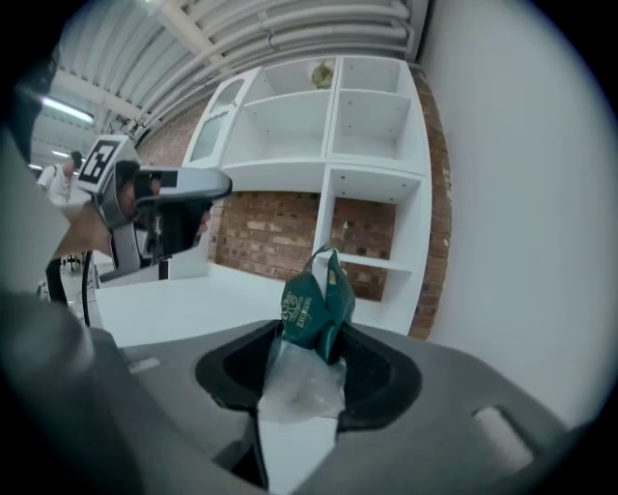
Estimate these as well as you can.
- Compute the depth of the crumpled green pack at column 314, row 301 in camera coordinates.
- approximately 0.096 m
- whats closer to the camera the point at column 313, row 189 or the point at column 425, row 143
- the point at column 425, row 143
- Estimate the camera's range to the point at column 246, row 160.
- approximately 0.613 m
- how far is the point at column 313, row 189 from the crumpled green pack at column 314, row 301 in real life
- approximately 0.600 m
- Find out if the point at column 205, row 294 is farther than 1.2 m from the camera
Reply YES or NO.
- NO
